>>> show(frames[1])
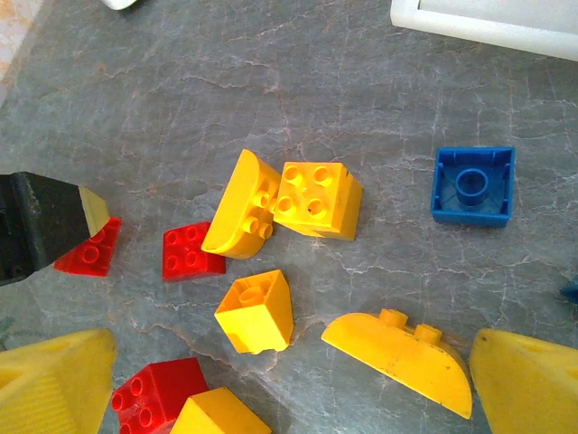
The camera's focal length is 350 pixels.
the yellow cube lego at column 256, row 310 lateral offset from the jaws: left: 2 cm
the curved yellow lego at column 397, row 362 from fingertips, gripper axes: right: 4 cm; down: 4 cm; forward: 3 cm
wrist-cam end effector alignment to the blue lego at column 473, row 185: right: 8 cm; up: 1 cm
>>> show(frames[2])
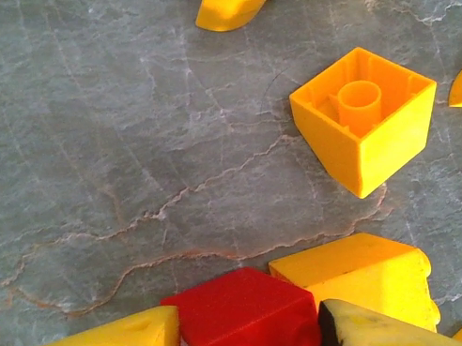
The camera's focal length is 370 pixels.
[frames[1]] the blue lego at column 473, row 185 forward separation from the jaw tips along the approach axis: 8 cm
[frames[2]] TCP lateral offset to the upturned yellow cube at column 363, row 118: right: 3 cm
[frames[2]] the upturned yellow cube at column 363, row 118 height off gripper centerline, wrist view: up: 4 cm
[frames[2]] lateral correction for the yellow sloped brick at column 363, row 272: right
